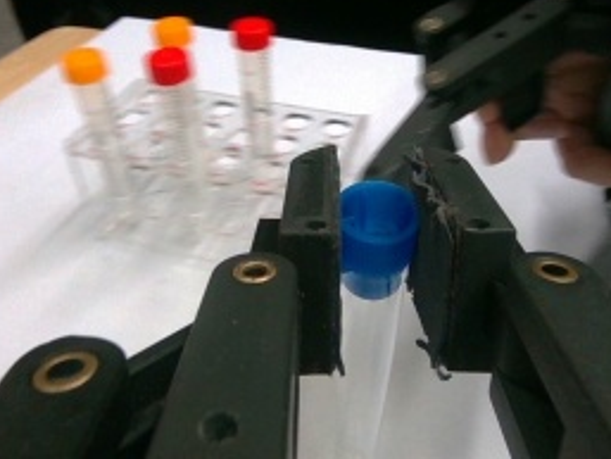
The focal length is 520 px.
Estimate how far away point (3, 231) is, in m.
0.330
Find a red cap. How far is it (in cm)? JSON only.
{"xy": [250, 27], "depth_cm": 27.4}
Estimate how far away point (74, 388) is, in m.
0.056
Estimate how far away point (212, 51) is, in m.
0.530
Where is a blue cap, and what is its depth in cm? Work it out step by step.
Location: (379, 224)
Endpoints: (379, 181), (379, 298)
Size in pixels = 298 - 181 = 117 px
Physical size ≈ 2.2 cm
Distance = focal length * physical size / size in pixels = 520 * 2.2 / 117 = 9.8 cm
